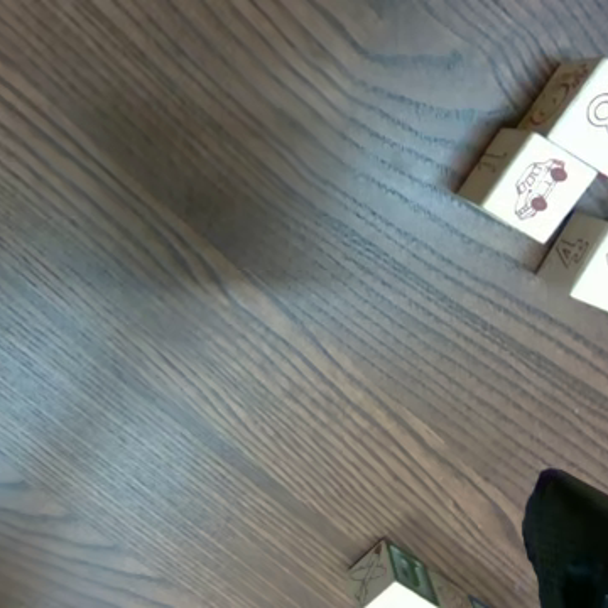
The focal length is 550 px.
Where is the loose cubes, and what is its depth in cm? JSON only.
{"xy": [573, 161], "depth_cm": 19.3}
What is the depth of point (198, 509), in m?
0.288
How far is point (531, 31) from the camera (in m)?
0.207
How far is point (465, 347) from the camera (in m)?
0.252
